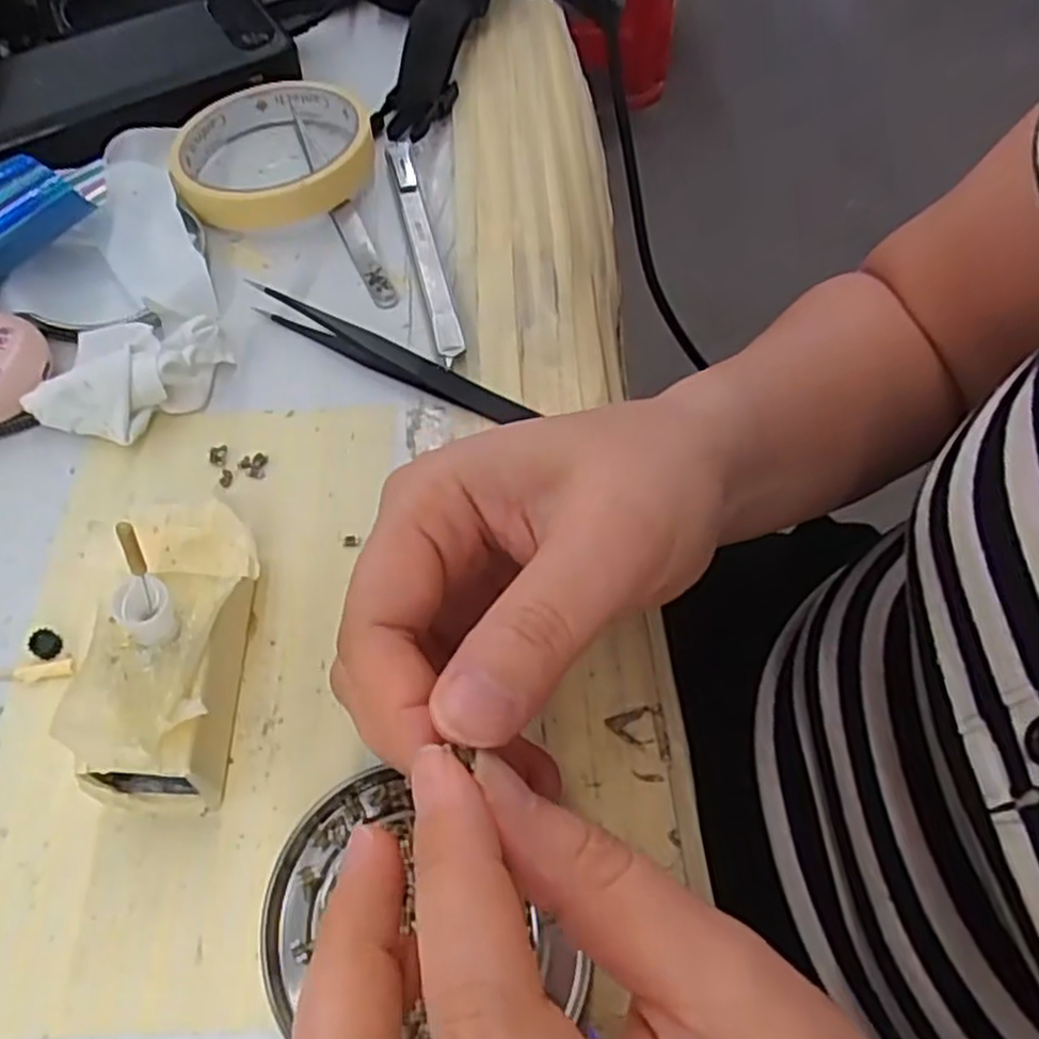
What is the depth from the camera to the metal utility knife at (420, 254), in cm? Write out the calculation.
Edge pixels: (394, 141), (454, 361)
Real span parallel to the image plane ≈ 9.3 cm
Apparent span = √((454 - 394)² + (361 - 141)²) = 228 px
Focal length ≈ 800 px
Depth = focal length · real span / apparent span = 800 · 9.3 / 228 = 32.6 cm
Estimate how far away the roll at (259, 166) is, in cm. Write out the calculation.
Edge pixels: (169, 156), (375, 156)
Real span parallel to the image plane ≈ 9.0 cm
Apparent span = 375 - 169 = 206 px
Depth = focal length · real span / apparent span = 800 · 9.0 / 206 = 35.0 cm
